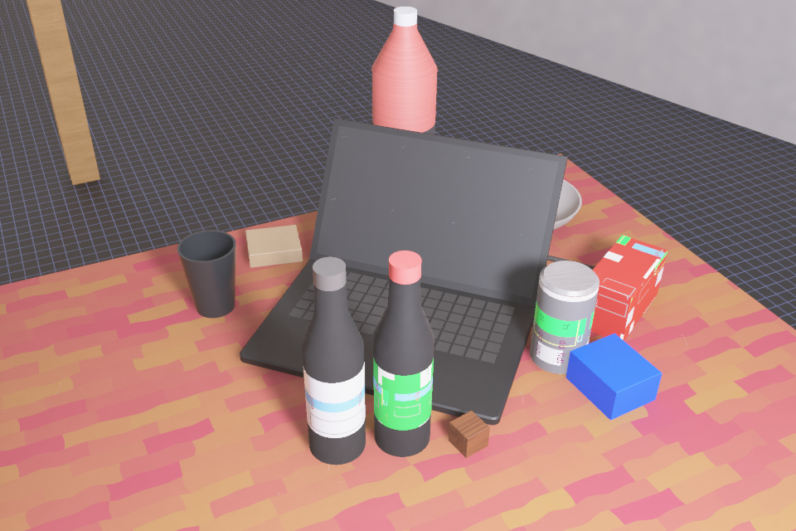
The estimated depth of the box at <613, 376> from the camera is 37 inches.
The camera is separated from the bottle at <333, 370> by 32 inches.
Of the surface at <452, 434> and the surface at <424, 125>, the camera is closer to the surface at <452, 434>.
The distance from the camera to the surface at <322, 199> is 45 inches.
